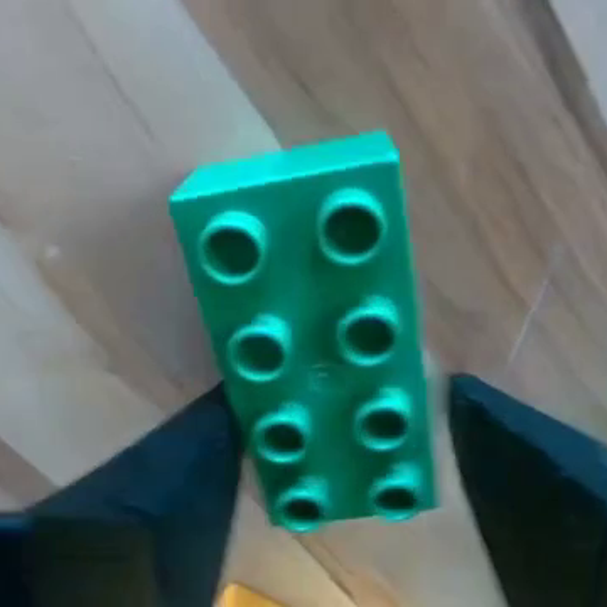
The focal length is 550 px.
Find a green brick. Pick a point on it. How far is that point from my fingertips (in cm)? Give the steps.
Where the fingertips would meet: pixel (354, 398), depth ≈ 10.9 cm
Green brick: pixel (289, 220), depth ≈ 7.3 cm
Ahead = object depth − fingertip depth = 7.3 − 10.9 = -3.6 cm
Right of the fingertips ≈ -1.2 cm
Down from the fingertips ≈ -3.0 cm
Distance = √(ahead² + right² + down²) = √((-3.6)² + (-1.2)² + (-3.0)²) = 4.8 cm
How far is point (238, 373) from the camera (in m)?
0.082
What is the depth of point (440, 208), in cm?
8.9
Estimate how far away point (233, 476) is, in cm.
9.2
